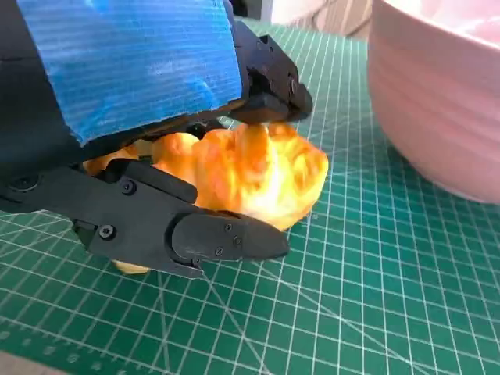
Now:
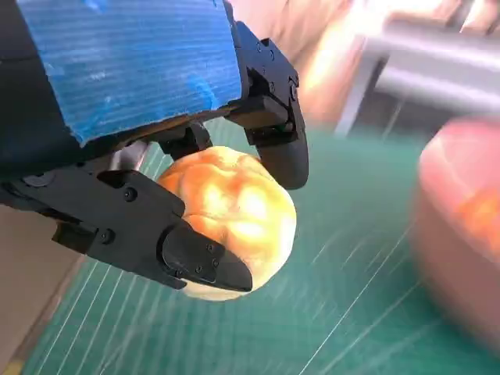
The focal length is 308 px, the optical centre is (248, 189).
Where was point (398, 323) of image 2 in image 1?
[356, 160]
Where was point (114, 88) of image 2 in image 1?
on the gripper
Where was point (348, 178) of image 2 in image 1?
[358, 65]
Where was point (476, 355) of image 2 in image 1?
[435, 195]
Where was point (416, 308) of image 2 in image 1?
[383, 155]
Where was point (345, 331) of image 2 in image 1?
hidden
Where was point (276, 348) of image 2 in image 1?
hidden
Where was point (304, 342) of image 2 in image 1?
hidden
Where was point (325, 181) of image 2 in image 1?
[330, 63]
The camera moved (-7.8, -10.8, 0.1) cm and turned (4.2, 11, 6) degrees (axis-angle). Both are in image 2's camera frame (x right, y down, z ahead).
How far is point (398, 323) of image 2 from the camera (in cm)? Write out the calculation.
In image 1: (356, 160)
Lens distortion: small
With the camera's turn undone = (356, 160) rotated by (-4.2, -11, -6) degrees = (291, 176)
Parallax in y = 176 − 323 = -147 px
Pixels from centre = 176 − 189 = -13 px
Depth = (focal length × move down − pixels from centre × move ahead) ÷ parallax = (308 × (-10.8) − (-13) × 0.1) ÷ (-147) = (-3326.4 − (-1.3)) ÷ (-147) = -3325.1 ÷ (-147) = 22.6 cm
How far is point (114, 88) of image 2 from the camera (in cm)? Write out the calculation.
In image 1: it moves with the camera, so can't triangulate
Depth by eye ≈ 5.7 cm
